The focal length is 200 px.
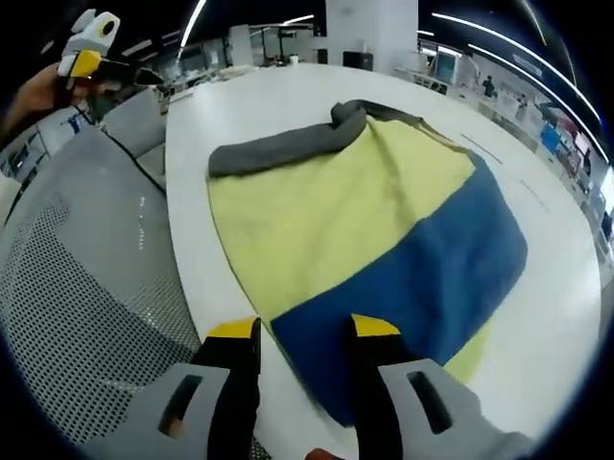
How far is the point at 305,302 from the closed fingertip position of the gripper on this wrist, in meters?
0.013

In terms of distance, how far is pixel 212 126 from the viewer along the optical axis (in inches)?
14.20

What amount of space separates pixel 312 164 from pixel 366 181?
66mm

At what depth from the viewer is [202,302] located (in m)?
0.132

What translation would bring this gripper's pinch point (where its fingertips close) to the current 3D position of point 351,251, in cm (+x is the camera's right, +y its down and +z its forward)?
(2.6, -4.0, 2.5)

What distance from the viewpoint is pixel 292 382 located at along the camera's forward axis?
0.097 m

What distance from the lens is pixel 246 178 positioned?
219 mm

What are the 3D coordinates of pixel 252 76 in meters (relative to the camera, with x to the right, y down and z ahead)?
(-0.292, -0.901, 0.903)

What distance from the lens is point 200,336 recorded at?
11.5 centimetres

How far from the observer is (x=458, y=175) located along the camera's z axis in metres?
0.214

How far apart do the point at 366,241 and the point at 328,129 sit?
0.632 ft

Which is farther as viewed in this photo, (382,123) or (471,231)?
(382,123)

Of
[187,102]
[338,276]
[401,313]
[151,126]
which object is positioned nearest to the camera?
[401,313]

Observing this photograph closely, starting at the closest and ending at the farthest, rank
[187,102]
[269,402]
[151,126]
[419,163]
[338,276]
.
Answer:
[269,402]
[338,276]
[419,163]
[187,102]
[151,126]

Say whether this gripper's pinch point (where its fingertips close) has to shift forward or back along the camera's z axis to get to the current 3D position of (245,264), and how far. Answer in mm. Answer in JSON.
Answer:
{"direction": "forward", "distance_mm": 23}

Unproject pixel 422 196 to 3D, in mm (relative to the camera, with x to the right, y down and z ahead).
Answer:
(125, -36, 185)

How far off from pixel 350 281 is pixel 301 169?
5.53 inches

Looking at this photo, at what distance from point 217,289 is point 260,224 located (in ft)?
0.221

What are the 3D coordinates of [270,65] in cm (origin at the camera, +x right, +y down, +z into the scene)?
(-26.4, -132.2, 121.0)

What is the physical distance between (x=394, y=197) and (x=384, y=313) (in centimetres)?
11.7

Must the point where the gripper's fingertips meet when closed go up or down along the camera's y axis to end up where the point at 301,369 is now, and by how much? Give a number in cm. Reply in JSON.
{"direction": "down", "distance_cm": 2.8}

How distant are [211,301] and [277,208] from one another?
0.101m

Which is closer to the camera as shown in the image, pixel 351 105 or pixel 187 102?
pixel 351 105

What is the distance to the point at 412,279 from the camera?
0.433 feet

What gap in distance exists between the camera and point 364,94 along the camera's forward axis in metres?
0.476

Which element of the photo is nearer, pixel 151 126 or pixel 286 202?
pixel 286 202

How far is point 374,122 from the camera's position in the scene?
0.290 m
